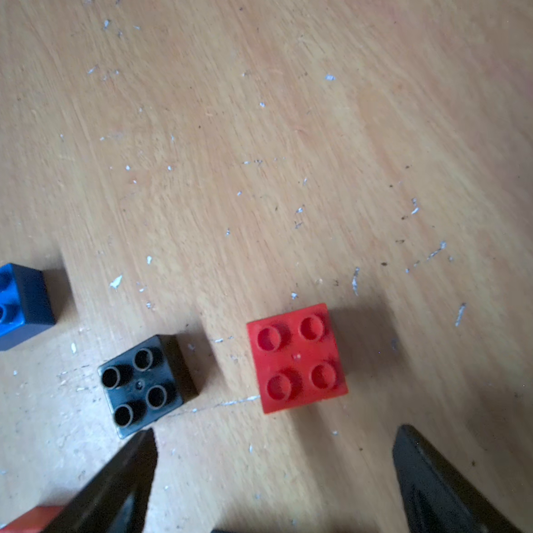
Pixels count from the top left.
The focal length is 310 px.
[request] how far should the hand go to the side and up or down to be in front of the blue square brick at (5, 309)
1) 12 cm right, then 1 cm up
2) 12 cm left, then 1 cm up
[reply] 2)
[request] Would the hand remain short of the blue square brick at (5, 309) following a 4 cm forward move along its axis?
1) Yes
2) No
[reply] 1)
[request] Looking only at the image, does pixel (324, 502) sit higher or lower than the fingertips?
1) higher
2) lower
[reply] 2)
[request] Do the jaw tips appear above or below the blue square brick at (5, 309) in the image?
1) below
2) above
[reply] 1)
